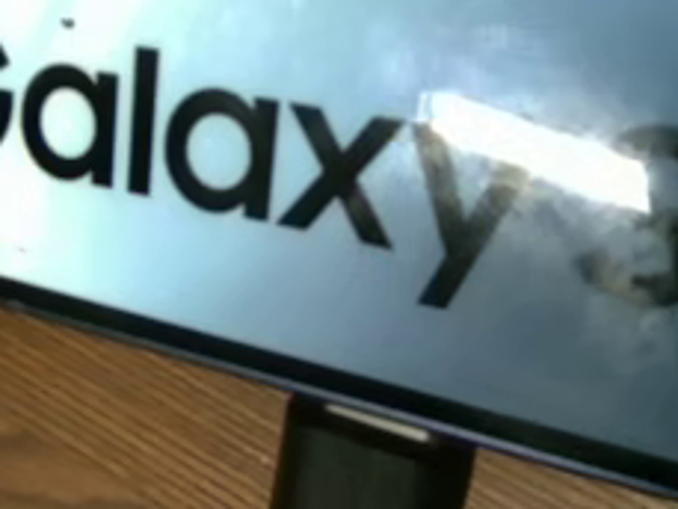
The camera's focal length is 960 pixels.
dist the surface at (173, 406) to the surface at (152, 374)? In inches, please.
Approx. 0.5 in

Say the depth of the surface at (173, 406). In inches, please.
Approx. 11.3 in

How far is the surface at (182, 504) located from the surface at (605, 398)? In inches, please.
Approx. 9.5 in

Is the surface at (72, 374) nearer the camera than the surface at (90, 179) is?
No

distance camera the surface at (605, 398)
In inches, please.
Approx. 2.1 in

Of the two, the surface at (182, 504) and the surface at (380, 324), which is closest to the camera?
The surface at (380, 324)

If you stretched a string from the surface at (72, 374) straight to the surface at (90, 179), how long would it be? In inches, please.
Approx. 10.0 in

